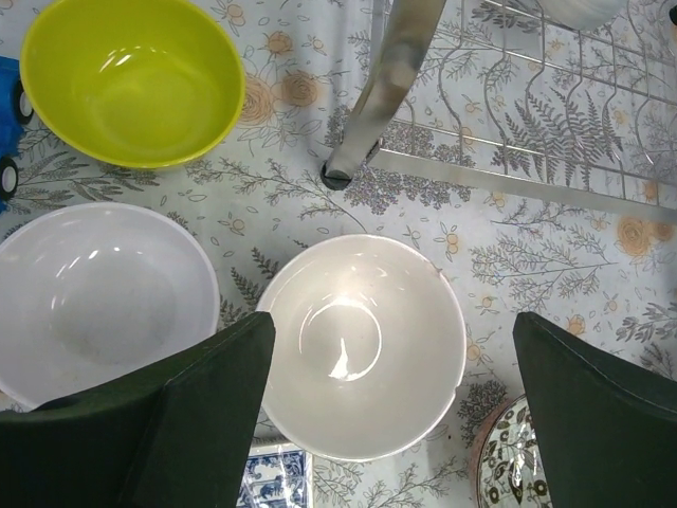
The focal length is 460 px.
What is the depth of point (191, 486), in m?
0.089
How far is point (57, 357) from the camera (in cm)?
24.9
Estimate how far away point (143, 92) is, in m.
0.294
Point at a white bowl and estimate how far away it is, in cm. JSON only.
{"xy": [359, 301], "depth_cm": 29.0}
